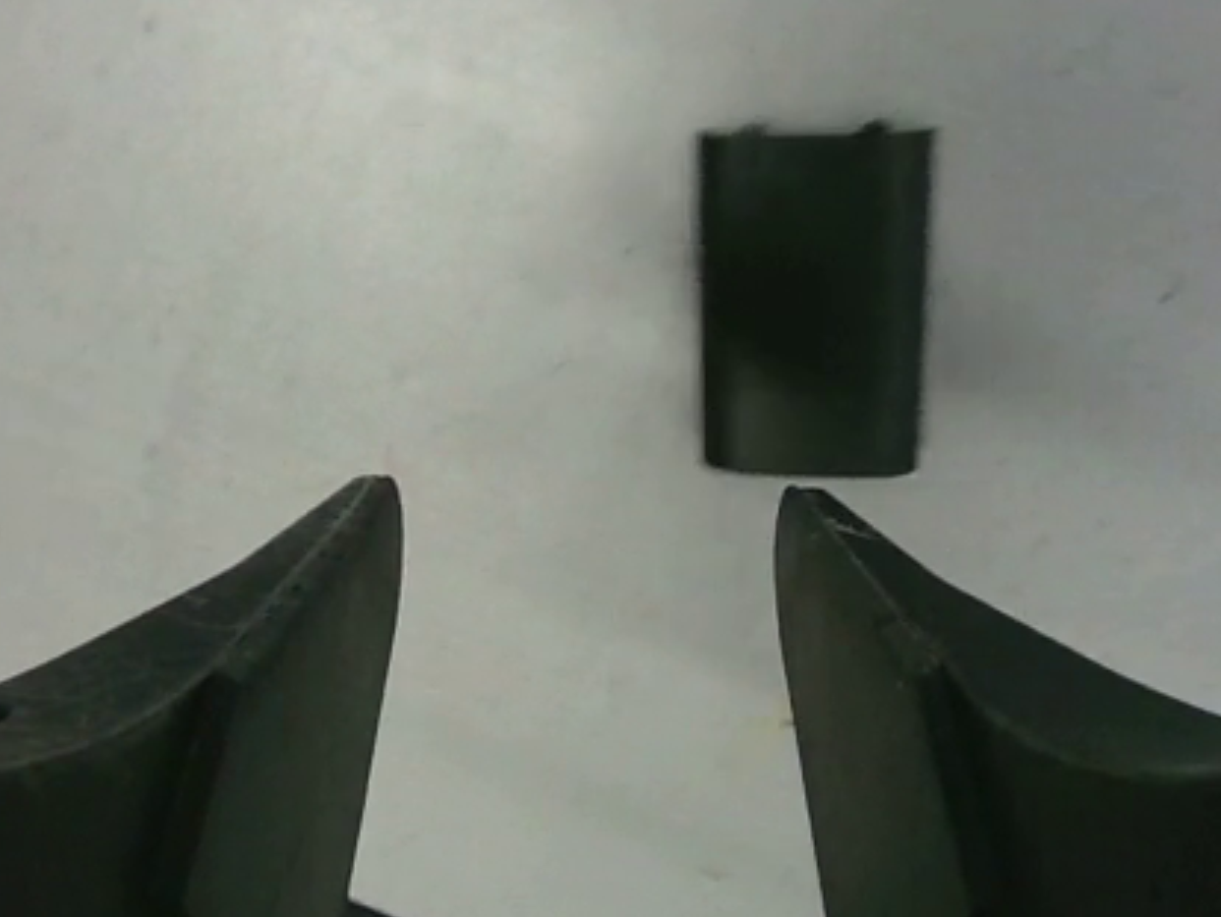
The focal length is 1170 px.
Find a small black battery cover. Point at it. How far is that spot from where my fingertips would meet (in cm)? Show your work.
Where the fingertips would meet: pixel (584, 505), depth ≈ 14.9 cm
Small black battery cover: pixel (815, 299), depth ≈ 20.1 cm
Forward = object depth - fingertip depth = 20.1 - 14.9 = 5.2 cm
Right of the fingertips ≈ 3.9 cm
Down from the fingertips ≈ -2.9 cm
Distance = √(forward² + right² + down²) = √(5.2² + 3.9² + (-2.9)²) = 7.1 cm
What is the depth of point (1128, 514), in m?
0.216
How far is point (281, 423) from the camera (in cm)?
23.7
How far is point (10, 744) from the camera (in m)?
0.063
